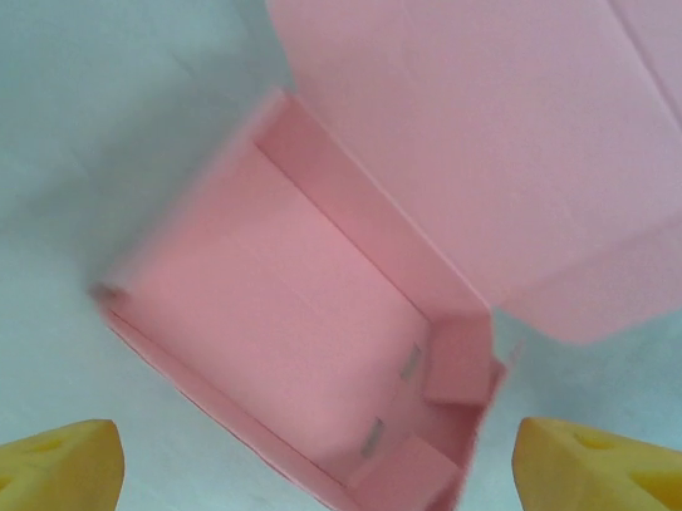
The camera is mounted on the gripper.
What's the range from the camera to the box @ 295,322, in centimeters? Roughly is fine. 23 centimeters.
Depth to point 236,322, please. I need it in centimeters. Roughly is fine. 21 centimeters.
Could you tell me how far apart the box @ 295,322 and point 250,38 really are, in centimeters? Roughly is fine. 14 centimeters.
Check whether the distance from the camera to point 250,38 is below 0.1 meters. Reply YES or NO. NO.
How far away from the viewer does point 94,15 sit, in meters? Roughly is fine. 0.19 meters.
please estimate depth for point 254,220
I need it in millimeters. 225 millimeters.
